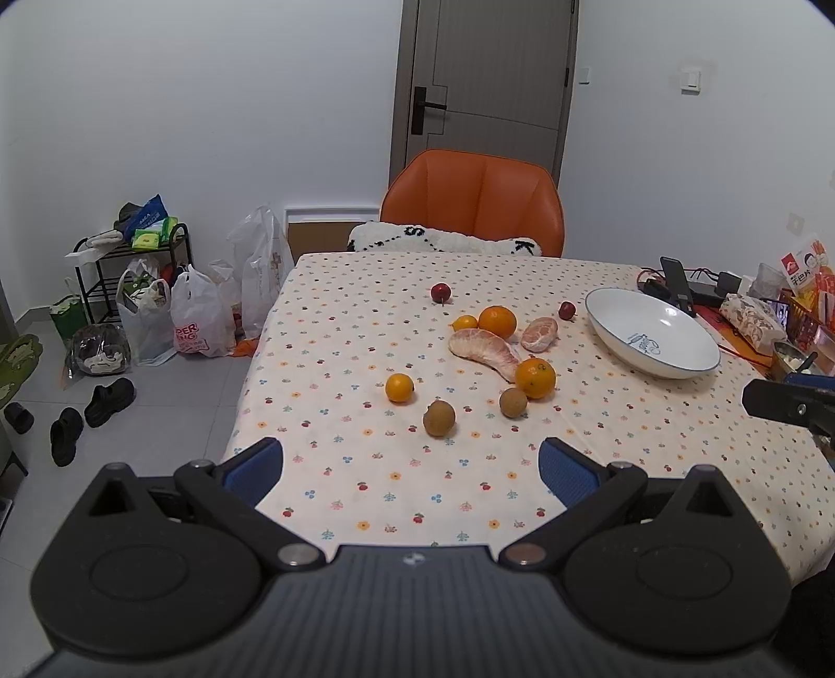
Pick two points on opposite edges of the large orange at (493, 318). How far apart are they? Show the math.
Physical span ~ 4.3 cm
Opposite edges: (481, 313), (515, 328)
Span in the image = sqrt((515 - 481)**2 + (328 - 313)**2) = 37 px
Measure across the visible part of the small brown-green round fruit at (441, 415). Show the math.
Physical span ~ 2.8 cm
Opposite edges: (426, 431), (451, 406)
Span in the image = sqrt((451 - 426)**2 + (431 - 406)**2) = 35 px
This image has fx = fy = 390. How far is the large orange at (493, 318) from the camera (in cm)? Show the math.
Distance = focal length * physical span / span in the image = 390 * 4.3 / 37 = 45.3 cm
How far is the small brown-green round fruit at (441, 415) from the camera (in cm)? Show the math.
Distance = focal length * physical span / span in the image = 390 * 2.8 / 35 = 31.2 cm
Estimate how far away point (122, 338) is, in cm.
141.0
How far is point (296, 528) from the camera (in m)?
0.23
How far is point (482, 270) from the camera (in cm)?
63.1
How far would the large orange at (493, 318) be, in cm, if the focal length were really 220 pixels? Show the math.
Distance = focal length * physical span / span in the image = 220 * 4.3 / 37 = 25.6 cm
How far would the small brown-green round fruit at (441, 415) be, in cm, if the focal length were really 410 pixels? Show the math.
Distance = focal length * physical span / span in the image = 410 * 2.8 / 35 = 32.8 cm
